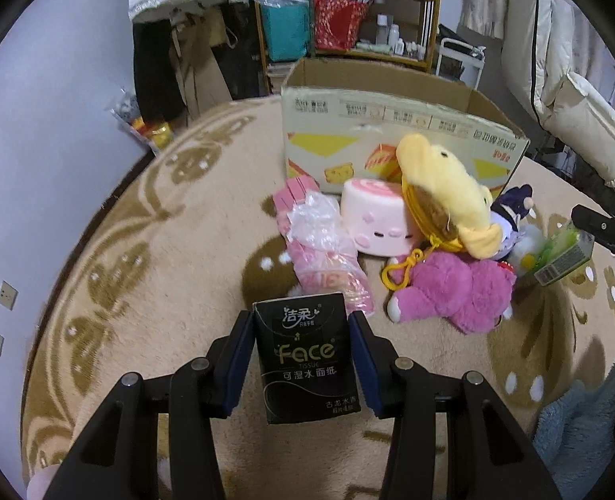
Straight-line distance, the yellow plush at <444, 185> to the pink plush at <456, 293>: 80 mm.
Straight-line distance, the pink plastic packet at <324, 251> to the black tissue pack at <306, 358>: 97 mm.
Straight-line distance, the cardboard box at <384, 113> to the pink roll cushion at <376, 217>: 85 mm.
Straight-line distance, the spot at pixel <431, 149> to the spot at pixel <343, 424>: 211 mm.
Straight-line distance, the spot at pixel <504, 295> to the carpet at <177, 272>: 287 mm.
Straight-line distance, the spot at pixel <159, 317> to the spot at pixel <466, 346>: 272 mm.
